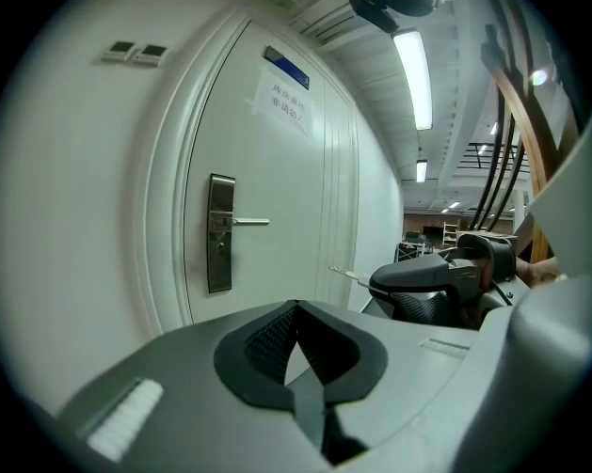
> Judging by depth only, is the surface at column 406, row 118 nearer to the viewer than the surface at column 290, row 170? Return a boolean.
false
> checking depth order, the door located at column 279, row 183 or the surface at column 409, row 178 nearer the camera?
the door located at column 279, row 183
> What's the additional depth of the surface at column 360, row 248 compared with the surface at column 219, row 212 (centimetres)?
76.0cm
> Tell me the distance from the viewpoint to the surface at column 385, row 191. In centimetres, please.
170.8cm
> How far does the surface at column 280, row 175 lie from the point of view of this shot (centimetres)?
47.5cm
